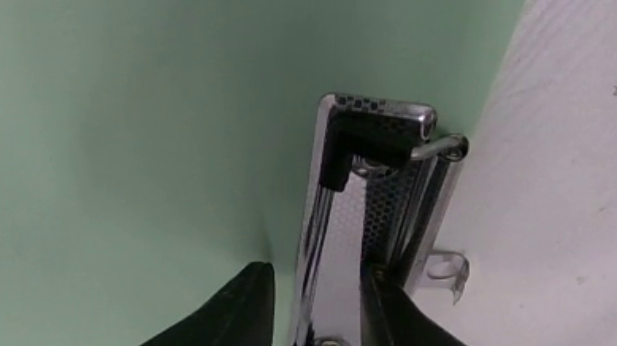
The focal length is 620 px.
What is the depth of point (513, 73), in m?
0.11
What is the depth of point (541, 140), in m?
0.12
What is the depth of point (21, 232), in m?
0.16
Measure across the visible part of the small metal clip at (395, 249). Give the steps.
Real span ≈ 4.0 cm
Endpoints: (301, 239), (463, 257)
Span in pixels = sqrt((463 - 301)^2 + (257 - 239)^2) = 163 px
